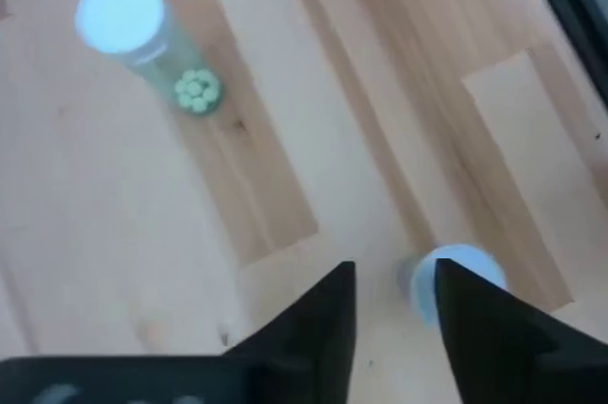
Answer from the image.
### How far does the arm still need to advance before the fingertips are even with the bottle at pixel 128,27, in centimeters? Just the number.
3.5

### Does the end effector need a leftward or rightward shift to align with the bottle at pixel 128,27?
left

